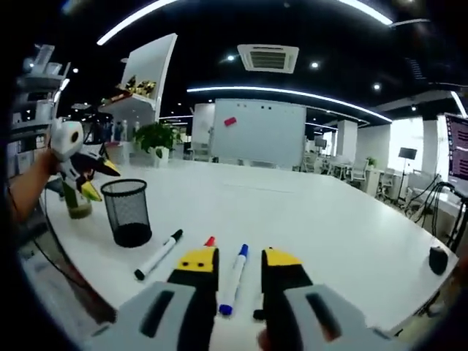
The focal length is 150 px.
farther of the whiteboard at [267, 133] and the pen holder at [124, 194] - the whiteboard
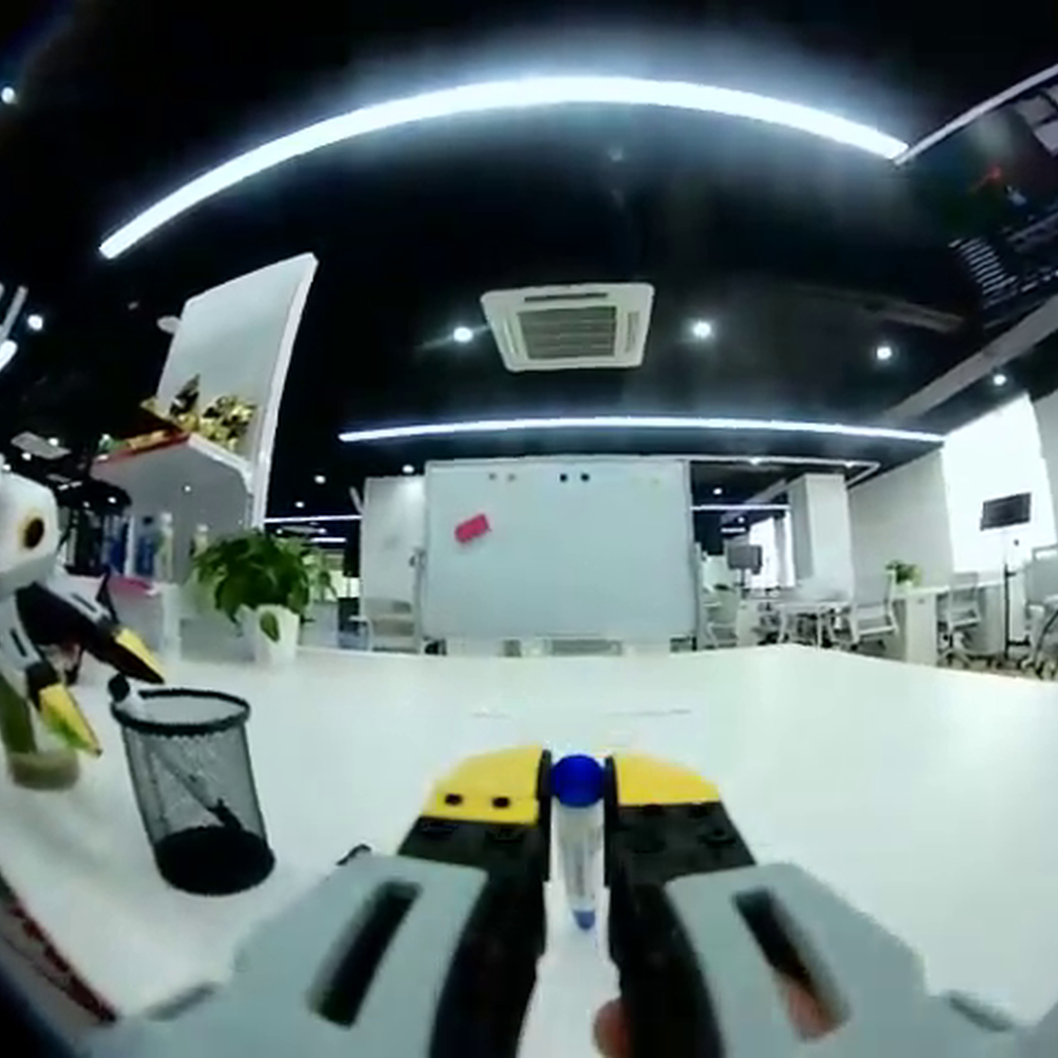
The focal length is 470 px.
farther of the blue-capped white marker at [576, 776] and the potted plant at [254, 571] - the potted plant
